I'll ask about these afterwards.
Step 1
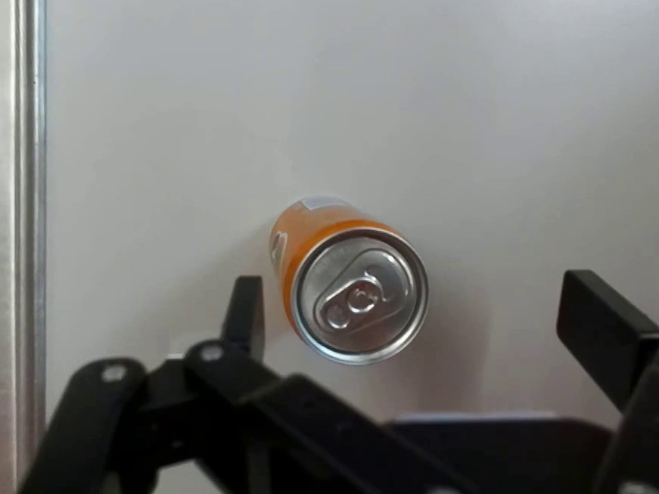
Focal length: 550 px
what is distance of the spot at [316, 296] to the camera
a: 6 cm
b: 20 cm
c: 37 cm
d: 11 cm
b: 20 cm

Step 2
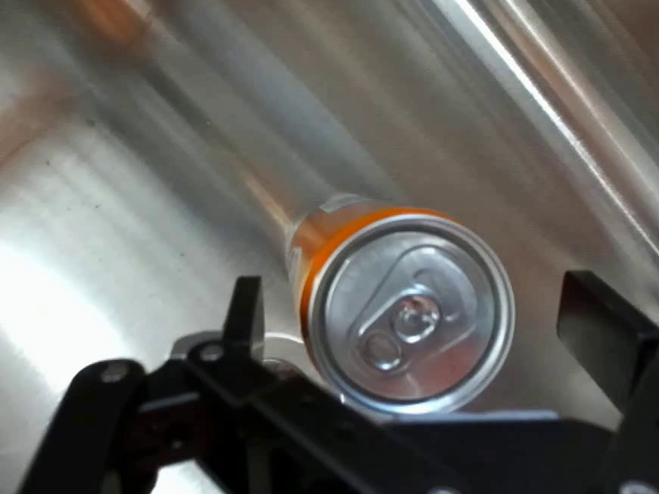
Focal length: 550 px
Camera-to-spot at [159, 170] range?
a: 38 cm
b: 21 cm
b: 21 cm

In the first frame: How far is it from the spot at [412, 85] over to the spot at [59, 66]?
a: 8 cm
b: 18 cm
b: 18 cm

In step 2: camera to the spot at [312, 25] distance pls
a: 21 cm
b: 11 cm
a: 21 cm

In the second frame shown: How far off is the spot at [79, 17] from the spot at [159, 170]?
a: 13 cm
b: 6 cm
b: 6 cm

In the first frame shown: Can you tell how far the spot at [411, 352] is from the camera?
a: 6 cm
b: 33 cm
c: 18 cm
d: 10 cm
b: 33 cm

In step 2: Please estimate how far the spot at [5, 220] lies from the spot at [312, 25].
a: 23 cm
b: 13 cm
b: 13 cm

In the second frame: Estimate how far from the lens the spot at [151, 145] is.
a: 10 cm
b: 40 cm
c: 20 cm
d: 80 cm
c: 20 cm

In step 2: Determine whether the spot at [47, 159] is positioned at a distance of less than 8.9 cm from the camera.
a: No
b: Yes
a: No

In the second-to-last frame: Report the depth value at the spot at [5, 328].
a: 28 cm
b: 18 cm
a: 28 cm

